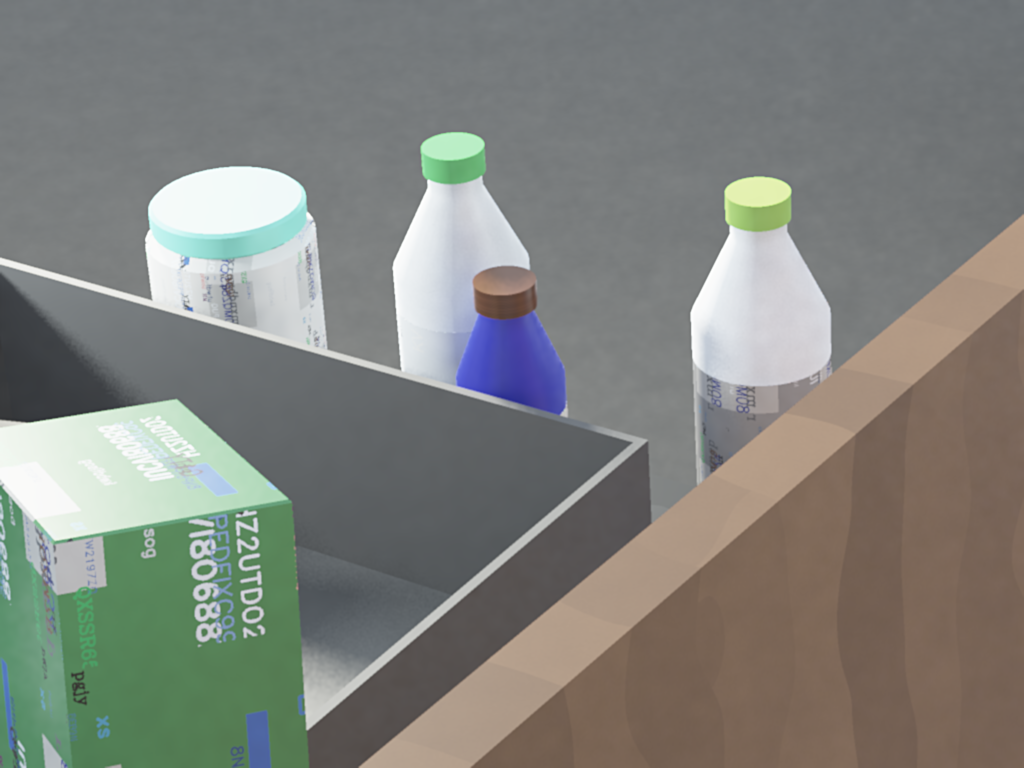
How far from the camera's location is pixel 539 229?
3.78 m

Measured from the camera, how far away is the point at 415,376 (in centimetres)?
156.7

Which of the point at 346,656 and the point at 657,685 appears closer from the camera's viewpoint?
the point at 657,685

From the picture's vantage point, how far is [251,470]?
87.2 cm

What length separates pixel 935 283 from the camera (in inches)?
142.17

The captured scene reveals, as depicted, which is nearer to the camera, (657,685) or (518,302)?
(657,685)

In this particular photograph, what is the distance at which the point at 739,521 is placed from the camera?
76.2cm

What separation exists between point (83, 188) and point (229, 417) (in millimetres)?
2340

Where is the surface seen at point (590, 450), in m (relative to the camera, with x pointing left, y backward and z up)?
(-0.036, -1.519, -0.031)

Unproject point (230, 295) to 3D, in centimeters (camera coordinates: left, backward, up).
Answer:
(14.3, -168.5, 4.5)

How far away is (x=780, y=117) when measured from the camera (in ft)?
13.14

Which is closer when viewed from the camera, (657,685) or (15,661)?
(657,685)

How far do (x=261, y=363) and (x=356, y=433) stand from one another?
0.06 metres

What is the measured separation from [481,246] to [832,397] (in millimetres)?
784

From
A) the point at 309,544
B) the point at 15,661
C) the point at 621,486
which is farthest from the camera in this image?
the point at 309,544

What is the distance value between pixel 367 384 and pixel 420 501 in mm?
64

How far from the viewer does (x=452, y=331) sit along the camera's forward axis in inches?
62.79

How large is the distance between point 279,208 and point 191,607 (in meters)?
0.86

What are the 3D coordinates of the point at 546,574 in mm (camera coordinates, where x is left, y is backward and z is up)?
(-15, -1453, -84)

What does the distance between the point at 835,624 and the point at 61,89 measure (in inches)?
137.11

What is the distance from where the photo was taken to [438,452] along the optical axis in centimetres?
157.6

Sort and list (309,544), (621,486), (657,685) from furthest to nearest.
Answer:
(309,544)
(621,486)
(657,685)

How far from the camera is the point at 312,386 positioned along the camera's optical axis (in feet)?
5.27
